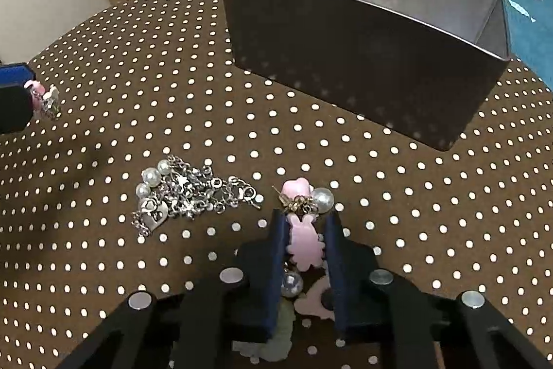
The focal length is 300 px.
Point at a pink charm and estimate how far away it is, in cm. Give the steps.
Pixel: (305, 248)
Opposite edges: (304, 271), (306, 214)
Size in pixels = √((306 − 304)² + (271 − 214)²) = 57 px
Actual size ≈ 2.4 cm
Distance = focal length × actual size ÷ size in pixels = 300 × 2.4 ÷ 57 = 12.6 cm
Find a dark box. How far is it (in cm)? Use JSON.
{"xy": [391, 33], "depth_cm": 11.3}
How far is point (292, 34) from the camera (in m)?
0.140
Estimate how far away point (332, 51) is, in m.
0.137
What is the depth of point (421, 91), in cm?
12.9
